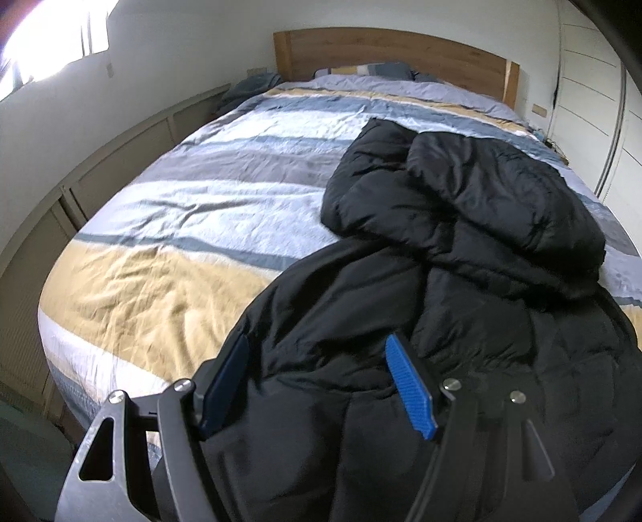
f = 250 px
What is the direct line distance between point (120,270) and point (390,412)?
A. 105 mm
B. 206 mm
C. 406 mm
C
Does point (532,285) sit beyond the 100 mm mark from the camera?
A. No
B. Yes
B
Which one is closer up, point (390,412) or point (238,198)?
A. point (238,198)
B. point (390,412)
B
From where this photo was taken, how far away is point (149,214)?
A. 383 mm
B. 655 mm
C. 1121 mm
A
How far into the scene is point (120,270), counting from the camera?
A. 525 mm
B. 924 mm
C. 298 mm
C
Camera distance of point (437,166)?
A. 130 mm
B. 39 mm
C. 72 mm
D. 237 mm
D
Estimate the real-world distance between point (149,214) and point (437,166).
A. 219 mm
B. 478 mm
B
